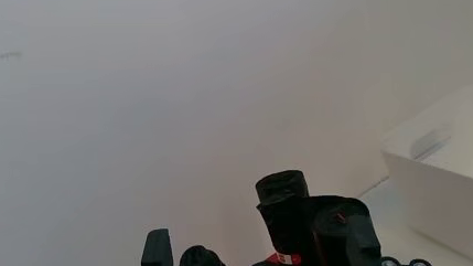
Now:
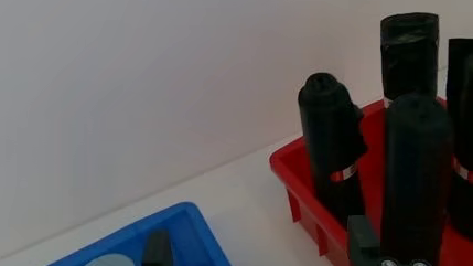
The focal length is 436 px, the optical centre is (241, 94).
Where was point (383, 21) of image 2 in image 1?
[258, 183]
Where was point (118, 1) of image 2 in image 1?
[25, 197]
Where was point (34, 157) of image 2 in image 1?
out of view
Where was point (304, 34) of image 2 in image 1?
[210, 194]
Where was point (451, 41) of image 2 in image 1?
[306, 199]
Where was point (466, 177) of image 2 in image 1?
out of view
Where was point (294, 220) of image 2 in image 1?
out of view
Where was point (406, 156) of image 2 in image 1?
out of view
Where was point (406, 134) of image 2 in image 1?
out of view
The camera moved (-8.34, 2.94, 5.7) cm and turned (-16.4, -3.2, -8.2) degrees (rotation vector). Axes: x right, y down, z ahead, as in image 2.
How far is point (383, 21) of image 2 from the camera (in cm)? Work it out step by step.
In image 1: (258, 183)
Lens distortion: small
Corrected for the turn = (258, 183) rotated by (16.4, 3.2, 8.2) degrees = (278, 61)
Disparity in x = 278 - 383 = -105 px
Pixels from centre = 278 - 241 = 37 px
Depth = (focal length * move right - pixels from centre * move ahead) / disparity = (436 * (-8.34) - 37 * 5.7) / (-105) = (-3636.24 - 210.9) / (-105) = -3847.14 / (-105) = 36.6 cm
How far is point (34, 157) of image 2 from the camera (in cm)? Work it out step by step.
In image 1: out of view, so can't triangulate
Depth by eye ~ 41.4 cm
